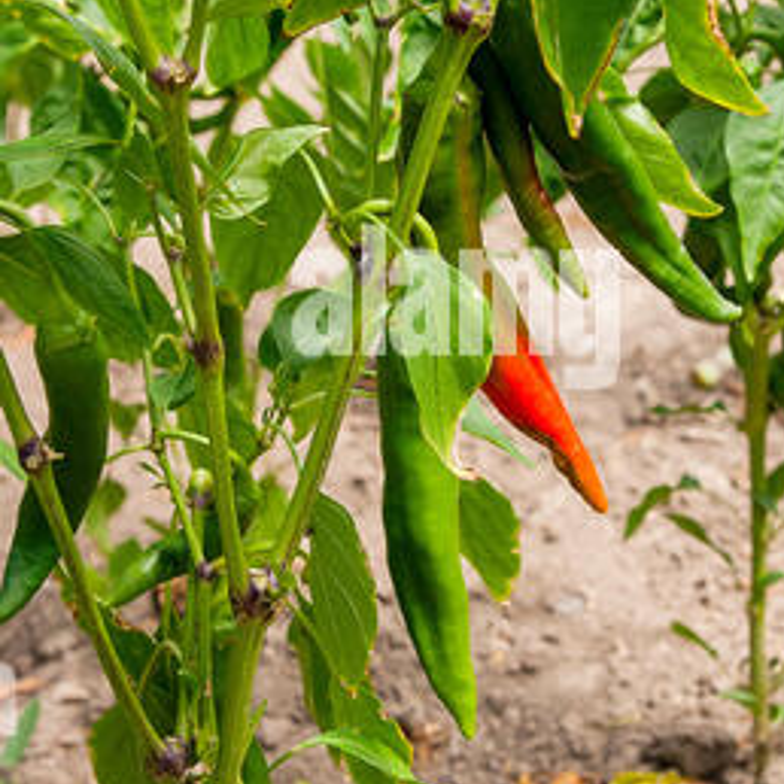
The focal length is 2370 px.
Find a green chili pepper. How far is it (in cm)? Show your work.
Location: (423, 542)
Edges: (387, 341), (463, 733)
Span in pixels = √((463 - 387)² + (733 - 341)²) = 399 px
True span ≈ 11.8 cm
Depth = focal length · true span / span in pixels = 2370 · 11.8 / 399 = 70.1 cm
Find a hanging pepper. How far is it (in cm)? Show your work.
Location: (508, 329)
Edges: (411, 92), (597, 508)
Span in pixels = √((597 - 411)² + (508 - 92)²) = 456 px
True span ≈ 13.7 cm
Depth = focal length · true span / span in pixels = 2370 · 13.7 / 456 = 71.2 cm
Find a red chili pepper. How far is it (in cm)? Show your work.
Location: (539, 408)
Edges: (496, 284), (603, 512)
Span in pixels = √((603 - 496)² + (512 - 284)²) = 252 px
True span ≈ 7.6 cm
Depth = focal length · true span / span in pixels = 2370 · 7.6 / 252 = 71.5 cm
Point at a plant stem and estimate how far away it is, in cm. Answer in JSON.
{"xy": [761, 536], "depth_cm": 104.6}
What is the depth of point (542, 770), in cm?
115.9
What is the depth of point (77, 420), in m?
0.752
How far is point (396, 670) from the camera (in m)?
1.226
